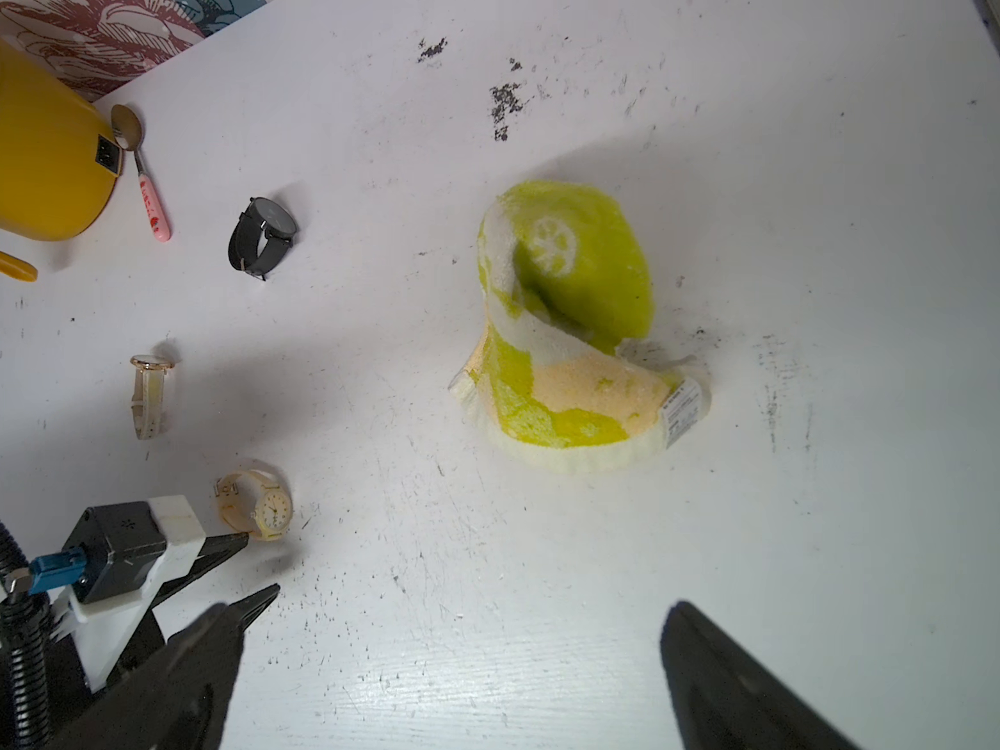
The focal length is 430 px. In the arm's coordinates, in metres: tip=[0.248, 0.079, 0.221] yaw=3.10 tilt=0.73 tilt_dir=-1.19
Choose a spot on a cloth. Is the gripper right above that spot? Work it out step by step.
Cloth: at (580, 412)
Spot straight below the gripper: (560, 522)
Gap right in the picture ≈ 0.021 m
Gap up in the picture ≈ 0.058 m
Picture right, in the arm's axes = (cos(yaw), sin(yaw)) = (cos(3.10), sin(3.10)) = (-0.999, 0.042)
Picture up, in the arm's axes = (-sin(yaw), cos(yaw)) = (-0.042, -0.999)
Move = gap right · picture right + gap up · picture up = 0.021 · (-0.999, 0.042) + 0.058 · (-0.042, -0.999) = (-0.023, -0.057) m
Goal = tip + move = (0.248, 0.079) + (-0.023, -0.057) = (0.225, 0.022) m
Length of the move = √((-0.023)² + (-0.057)²) = 0.061 m
Lined up (within 0.02 m)? 0.061 ≥ 0.02, so no
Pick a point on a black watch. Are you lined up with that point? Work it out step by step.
Black watch: at (269, 222)
Spot straight below the gripper: (560, 522)
Gap right in the picture ≈ -0.225 m
Gap up in the picture ≈ 0.221 m
Picture right, in the arm's axes = (cos(yaw), sin(yaw)) = (cos(3.10), sin(3.10)) = (-0.999, 0.042)
Picture up, in the arm's axes = (-sin(yaw), cos(yaw)) = (-0.042, -0.999)
Move = gap right · picture right + gap up · picture up = -0.225 · (-0.999, 0.042) + 0.221 · (-0.042, -0.999) = (0.215, -0.230) m
Goal = tip + move = (0.248, 0.079) + (0.215, -0.230) = (0.463, -0.151) m
Length of the move = √(0.215² + (-0.230)²) = 0.315 m
Lined up (within 0.02 m)? 0.315 ≥ 0.02, so no
